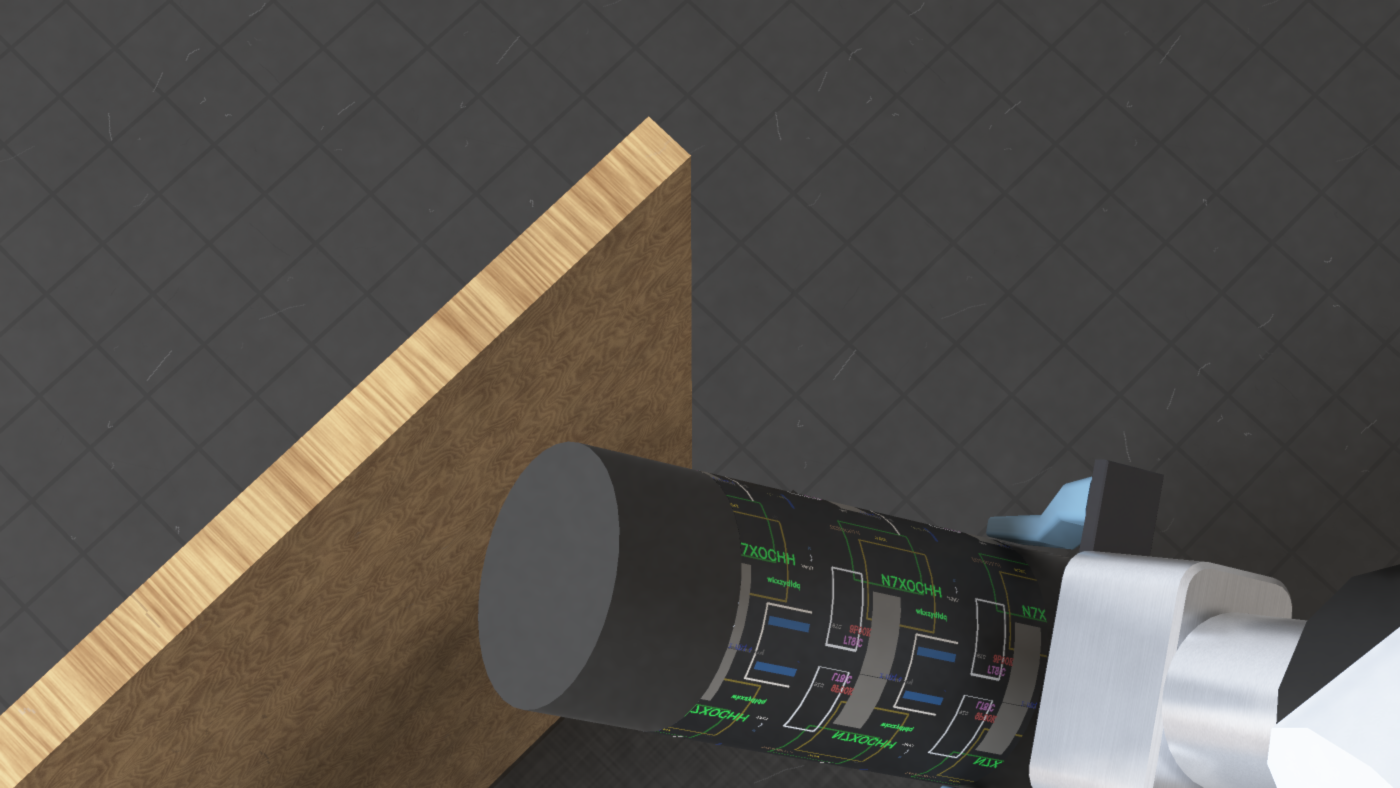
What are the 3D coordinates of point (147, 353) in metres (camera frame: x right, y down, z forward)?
(-0.412, -0.030, 2.179)

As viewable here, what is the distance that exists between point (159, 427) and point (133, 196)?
7.28 inches

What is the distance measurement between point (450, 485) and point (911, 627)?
0.259 metres

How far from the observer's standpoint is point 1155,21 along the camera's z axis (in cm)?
226.0

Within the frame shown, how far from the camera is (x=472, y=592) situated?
119.0 centimetres

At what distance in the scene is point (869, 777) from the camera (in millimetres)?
1134

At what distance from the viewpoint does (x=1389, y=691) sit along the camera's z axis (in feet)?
2.155

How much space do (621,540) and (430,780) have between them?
2.111 feet

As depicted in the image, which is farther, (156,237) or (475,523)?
(156,237)

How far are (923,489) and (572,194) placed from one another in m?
1.203

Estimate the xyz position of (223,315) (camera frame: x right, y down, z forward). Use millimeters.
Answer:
(-356, -59, 2188)

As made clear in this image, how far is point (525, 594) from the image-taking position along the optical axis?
824 millimetres

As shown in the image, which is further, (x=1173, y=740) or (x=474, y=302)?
(x=474, y=302)

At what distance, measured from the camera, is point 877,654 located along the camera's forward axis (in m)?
0.830

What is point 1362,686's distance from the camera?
66.3 cm

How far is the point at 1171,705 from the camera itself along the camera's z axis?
2.552 ft

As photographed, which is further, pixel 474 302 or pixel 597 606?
pixel 474 302

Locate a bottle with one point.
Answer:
[765,620]
